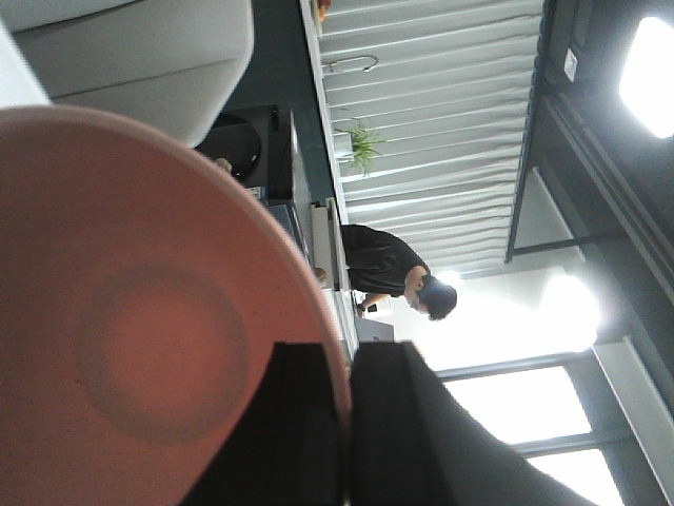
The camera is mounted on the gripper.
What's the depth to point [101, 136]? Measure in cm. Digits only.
11
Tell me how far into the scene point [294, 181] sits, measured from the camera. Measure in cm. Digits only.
185
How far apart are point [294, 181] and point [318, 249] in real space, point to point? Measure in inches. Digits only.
16
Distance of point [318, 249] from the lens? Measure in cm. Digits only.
216
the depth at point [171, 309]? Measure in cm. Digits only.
16
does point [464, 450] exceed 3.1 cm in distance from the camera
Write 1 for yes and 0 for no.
1
